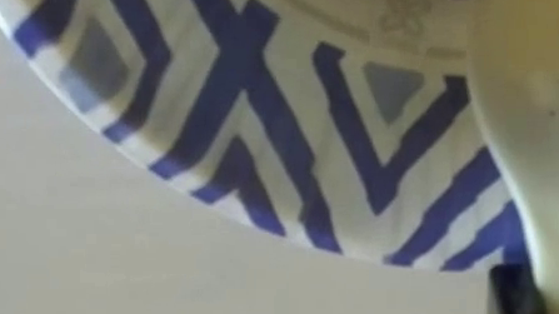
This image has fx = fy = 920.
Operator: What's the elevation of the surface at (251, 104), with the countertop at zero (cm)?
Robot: Relative to the countertop, the height of the surface at (251, 104) is 2.3 centimetres.
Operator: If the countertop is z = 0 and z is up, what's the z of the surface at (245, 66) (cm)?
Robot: Relative to the countertop, the height of the surface at (245, 66) is 1.9 centimetres.
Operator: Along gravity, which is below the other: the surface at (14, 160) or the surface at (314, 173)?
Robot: Of the surface at (14, 160) and the surface at (314, 173), the surface at (14, 160) is lower.
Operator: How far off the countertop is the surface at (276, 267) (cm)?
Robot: Measured up from the countertop, the surface at (276, 267) is at 0.0 centimetres.
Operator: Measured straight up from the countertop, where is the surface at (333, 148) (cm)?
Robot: Relative to the countertop, the height of the surface at (333, 148) is 2.4 centimetres.
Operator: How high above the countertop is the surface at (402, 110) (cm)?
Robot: Relative to the countertop, the height of the surface at (402, 110) is 1.5 centimetres.
